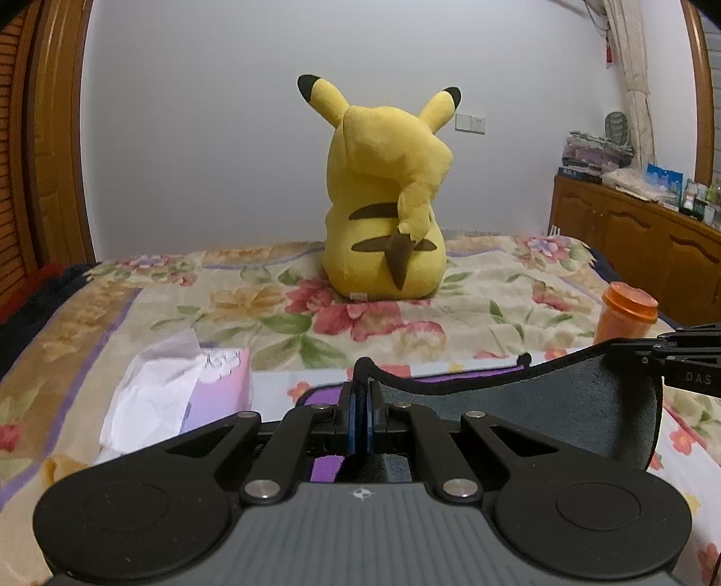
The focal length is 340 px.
In this picture, how far from the camera is the point at column 228, row 333 (centimetres)? Digits only.

49.6

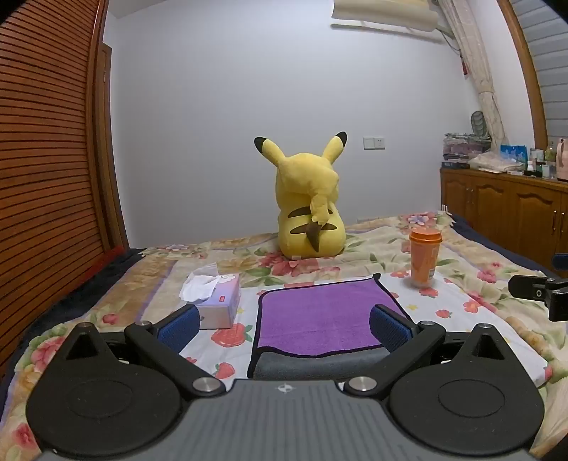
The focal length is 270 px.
In this picture, how far from the camera is the point at column 273, row 65 (centimetres)? Digits only.

156.7

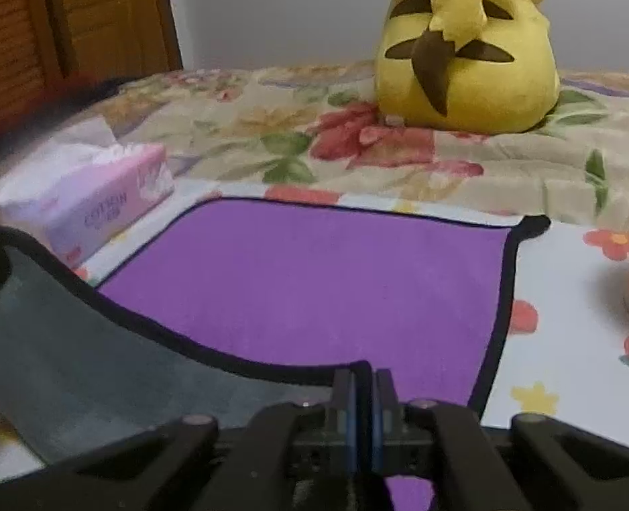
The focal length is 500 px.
In this picture, how far from the camera is the point at column 243, row 373 (centimetres)? Digits only.

17.6

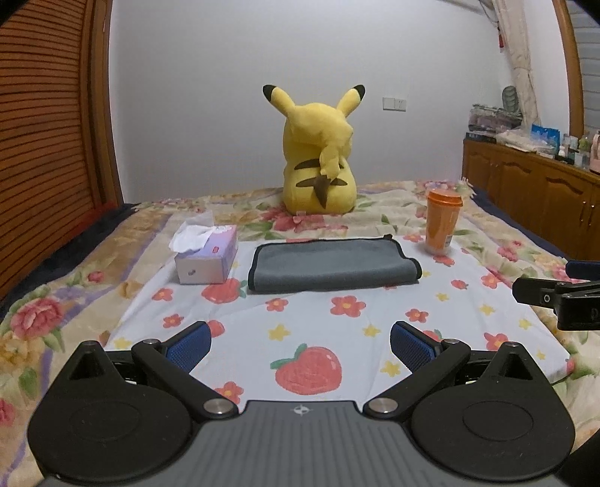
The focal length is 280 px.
In this picture, how far from the camera is the point at column 246, row 70 (centimetres)? Digits only.

144.6

